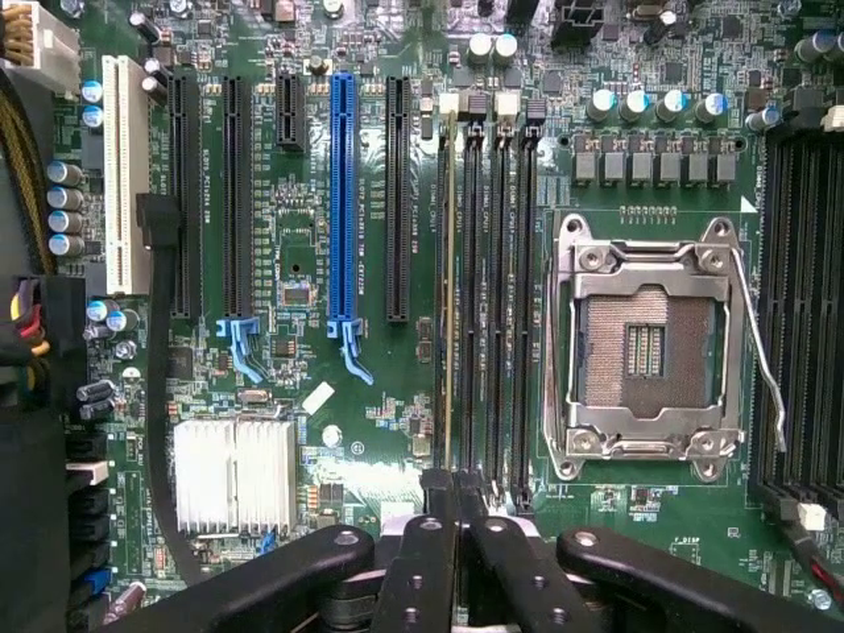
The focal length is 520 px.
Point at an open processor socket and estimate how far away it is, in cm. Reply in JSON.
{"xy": [646, 344], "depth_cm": 20.0}
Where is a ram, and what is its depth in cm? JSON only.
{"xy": [446, 284], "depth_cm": 20.0}
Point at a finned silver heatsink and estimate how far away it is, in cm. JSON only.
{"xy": [235, 475], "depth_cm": 20.0}
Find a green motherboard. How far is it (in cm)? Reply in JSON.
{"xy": [343, 422], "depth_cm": 20.6}
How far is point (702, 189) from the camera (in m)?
0.198
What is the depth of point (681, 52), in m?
0.196
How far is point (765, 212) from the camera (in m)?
0.197
